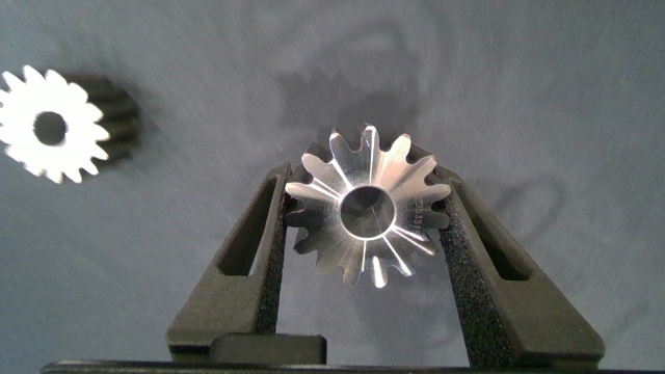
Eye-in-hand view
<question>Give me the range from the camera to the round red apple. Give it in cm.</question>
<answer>I can't find the round red apple in this picture.</answer>
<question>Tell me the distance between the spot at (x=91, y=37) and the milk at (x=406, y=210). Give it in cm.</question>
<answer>No milk in view, so I can't say.</answer>
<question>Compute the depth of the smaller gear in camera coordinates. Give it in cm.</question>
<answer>13.6 cm from the camera.</answer>
